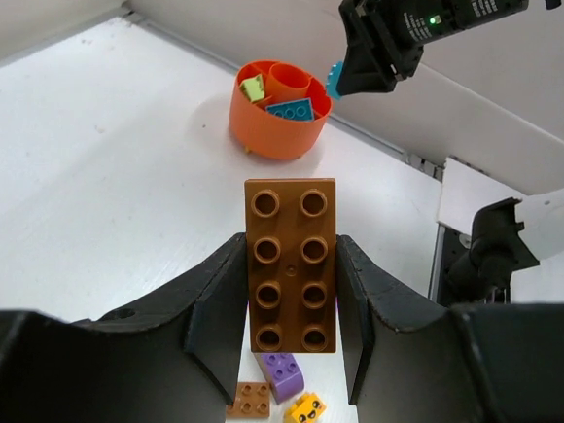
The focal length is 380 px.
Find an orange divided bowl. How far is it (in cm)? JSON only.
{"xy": [269, 136], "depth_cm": 54.8}
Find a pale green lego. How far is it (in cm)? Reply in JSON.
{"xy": [252, 86], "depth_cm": 52.3}
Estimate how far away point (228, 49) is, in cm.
77.8
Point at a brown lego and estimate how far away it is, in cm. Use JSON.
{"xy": [289, 212], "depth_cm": 14.0}
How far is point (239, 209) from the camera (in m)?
0.524
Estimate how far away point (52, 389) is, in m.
0.030
